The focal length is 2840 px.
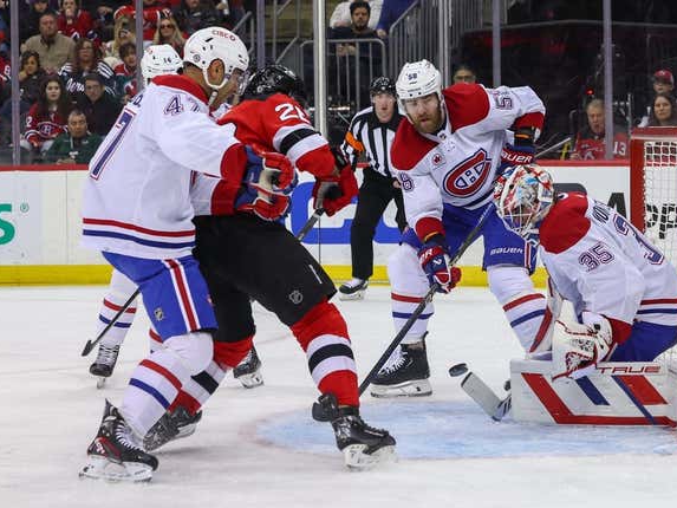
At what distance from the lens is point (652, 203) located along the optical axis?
29.8ft

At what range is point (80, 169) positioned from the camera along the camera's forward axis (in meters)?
15.7

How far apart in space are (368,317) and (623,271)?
5.89 m

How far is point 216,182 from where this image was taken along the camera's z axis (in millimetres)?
6490

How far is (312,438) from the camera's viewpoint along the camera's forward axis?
6.99 m

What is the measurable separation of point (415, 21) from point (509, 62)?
3.03ft

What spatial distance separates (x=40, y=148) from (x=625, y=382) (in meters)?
9.24

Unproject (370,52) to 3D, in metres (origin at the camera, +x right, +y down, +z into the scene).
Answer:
(0.18, -1.16, 16.37)

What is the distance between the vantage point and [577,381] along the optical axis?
279 inches

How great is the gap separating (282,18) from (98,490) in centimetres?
1018

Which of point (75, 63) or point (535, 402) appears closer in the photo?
point (535, 402)

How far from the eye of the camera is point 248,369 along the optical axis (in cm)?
876

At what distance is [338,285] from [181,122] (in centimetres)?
939

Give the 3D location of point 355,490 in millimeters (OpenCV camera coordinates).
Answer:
(33, 479, 5746)

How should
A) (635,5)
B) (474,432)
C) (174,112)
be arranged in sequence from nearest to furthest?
(174,112) → (474,432) → (635,5)

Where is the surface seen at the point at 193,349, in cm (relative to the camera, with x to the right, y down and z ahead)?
(-31, 20, 597)

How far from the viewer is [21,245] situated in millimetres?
15752

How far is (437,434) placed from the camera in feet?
23.2

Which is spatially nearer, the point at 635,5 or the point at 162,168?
the point at 162,168

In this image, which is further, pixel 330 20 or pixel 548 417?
pixel 330 20

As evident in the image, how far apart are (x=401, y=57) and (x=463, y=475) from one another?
10.3 meters

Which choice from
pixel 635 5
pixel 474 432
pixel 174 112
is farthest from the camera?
pixel 635 5

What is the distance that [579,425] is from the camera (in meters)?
7.14
